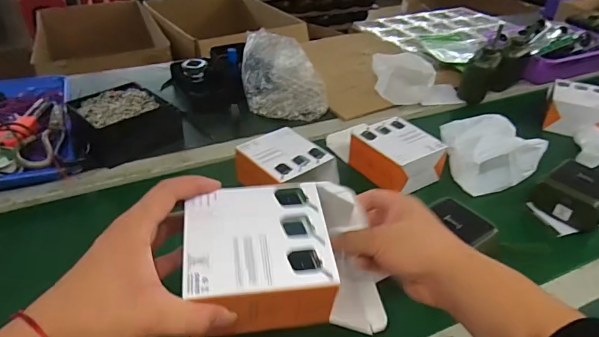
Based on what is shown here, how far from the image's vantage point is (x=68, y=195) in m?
0.619

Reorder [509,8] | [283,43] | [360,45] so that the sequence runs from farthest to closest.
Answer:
[509,8] > [360,45] > [283,43]

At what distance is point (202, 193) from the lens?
0.344 meters

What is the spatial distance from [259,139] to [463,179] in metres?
0.313

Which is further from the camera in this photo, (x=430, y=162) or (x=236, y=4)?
(x=236, y=4)

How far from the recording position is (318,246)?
0.321 metres

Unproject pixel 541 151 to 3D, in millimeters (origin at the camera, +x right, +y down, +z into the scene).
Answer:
(369, -27, 646)

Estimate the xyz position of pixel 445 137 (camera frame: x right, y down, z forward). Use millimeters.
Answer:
(258, -54, 750)

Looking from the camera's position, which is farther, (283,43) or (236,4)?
(236,4)

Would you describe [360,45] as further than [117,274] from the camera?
Yes

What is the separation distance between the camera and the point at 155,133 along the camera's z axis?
2.306 feet

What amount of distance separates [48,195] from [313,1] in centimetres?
229.6

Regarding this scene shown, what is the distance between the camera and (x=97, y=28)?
1.712m

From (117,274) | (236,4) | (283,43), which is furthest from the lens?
(236,4)

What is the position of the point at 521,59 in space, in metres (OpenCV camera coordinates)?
(0.497, -0.244, 0.948)

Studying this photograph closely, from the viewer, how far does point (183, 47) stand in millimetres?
1361

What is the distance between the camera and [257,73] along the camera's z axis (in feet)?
2.712

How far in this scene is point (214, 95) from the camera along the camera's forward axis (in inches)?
35.76

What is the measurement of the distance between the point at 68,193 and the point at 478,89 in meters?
0.783

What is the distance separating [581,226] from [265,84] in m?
0.568

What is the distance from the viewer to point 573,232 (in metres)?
0.580

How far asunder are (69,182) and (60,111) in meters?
0.178

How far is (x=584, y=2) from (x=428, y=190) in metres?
1.100
